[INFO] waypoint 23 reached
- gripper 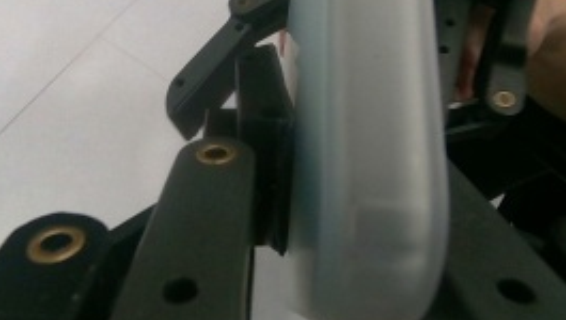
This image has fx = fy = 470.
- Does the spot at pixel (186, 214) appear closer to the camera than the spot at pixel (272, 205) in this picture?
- yes
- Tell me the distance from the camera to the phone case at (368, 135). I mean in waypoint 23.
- 62 mm
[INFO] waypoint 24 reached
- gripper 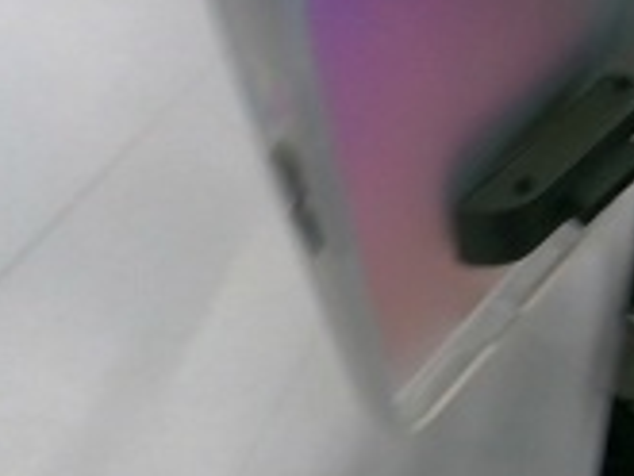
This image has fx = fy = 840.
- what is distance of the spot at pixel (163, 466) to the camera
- 238 mm
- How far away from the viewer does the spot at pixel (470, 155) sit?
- 144 mm
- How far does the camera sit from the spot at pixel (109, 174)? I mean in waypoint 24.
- 286 mm
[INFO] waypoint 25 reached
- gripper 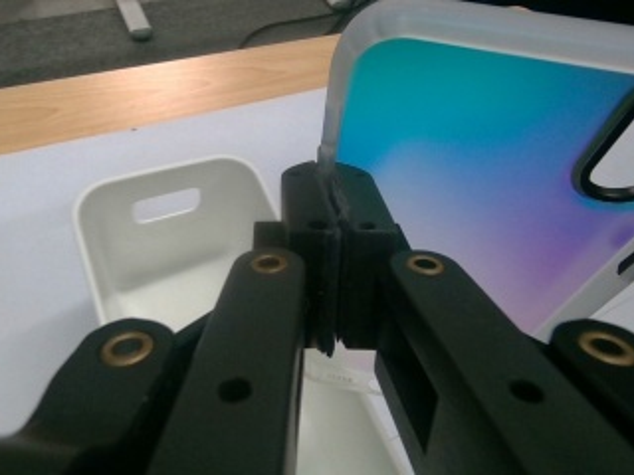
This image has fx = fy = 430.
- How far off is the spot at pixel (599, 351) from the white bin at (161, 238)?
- 247 mm
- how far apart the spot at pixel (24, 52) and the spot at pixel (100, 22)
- 267 mm
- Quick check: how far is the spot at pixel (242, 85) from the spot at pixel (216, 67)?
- 35 mm
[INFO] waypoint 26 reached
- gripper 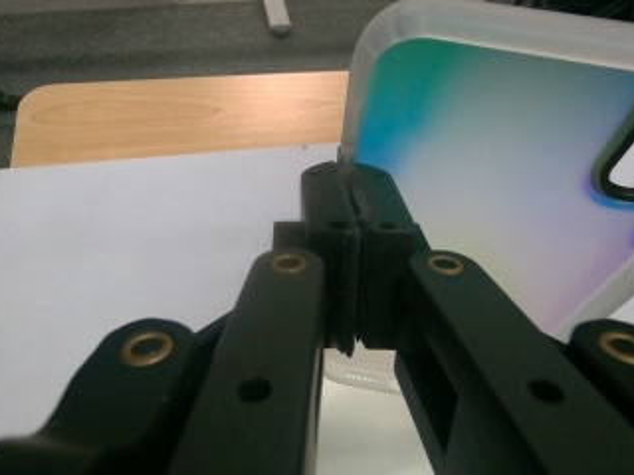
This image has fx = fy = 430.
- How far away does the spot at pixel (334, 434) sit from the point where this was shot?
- 216 mm
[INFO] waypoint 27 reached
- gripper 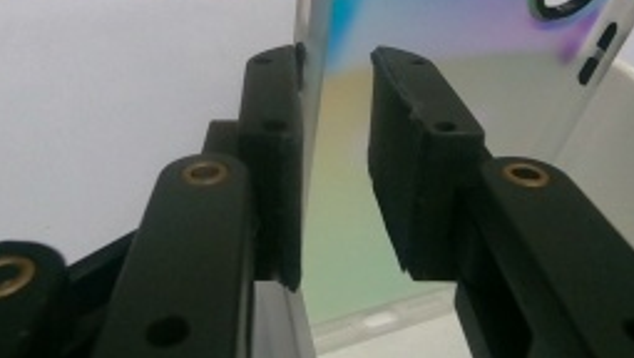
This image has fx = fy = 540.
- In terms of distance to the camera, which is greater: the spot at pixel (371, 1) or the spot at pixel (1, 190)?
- the spot at pixel (1, 190)
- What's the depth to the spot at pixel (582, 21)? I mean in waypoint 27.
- 121 mm
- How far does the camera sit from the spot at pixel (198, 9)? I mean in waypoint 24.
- 360 mm
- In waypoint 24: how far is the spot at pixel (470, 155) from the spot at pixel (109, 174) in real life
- 173 mm
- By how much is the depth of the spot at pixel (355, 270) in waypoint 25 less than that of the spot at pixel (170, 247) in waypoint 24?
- 194 mm
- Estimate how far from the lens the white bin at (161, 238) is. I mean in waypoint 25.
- 268 mm
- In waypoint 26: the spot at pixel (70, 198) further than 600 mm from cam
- no
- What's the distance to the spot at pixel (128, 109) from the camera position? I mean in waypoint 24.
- 307 mm
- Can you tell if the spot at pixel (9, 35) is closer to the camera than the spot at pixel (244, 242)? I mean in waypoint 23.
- no
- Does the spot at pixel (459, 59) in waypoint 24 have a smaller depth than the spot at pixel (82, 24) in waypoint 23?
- yes
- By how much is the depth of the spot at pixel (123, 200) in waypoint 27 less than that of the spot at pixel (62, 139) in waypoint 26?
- 110 mm
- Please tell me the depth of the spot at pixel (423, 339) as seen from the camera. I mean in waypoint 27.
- 191 mm
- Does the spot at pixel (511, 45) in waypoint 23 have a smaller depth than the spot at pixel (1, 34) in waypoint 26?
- yes
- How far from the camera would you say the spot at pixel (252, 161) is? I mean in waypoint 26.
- 295 mm
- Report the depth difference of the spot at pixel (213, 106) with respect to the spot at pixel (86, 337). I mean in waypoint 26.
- 120 mm
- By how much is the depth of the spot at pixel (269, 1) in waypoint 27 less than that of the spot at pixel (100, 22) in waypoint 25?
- 1154 mm
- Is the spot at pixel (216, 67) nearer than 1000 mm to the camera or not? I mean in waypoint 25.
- yes
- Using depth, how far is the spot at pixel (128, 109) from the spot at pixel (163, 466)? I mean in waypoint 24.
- 135 mm
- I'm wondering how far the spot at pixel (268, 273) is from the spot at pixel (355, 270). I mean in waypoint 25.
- 20 mm
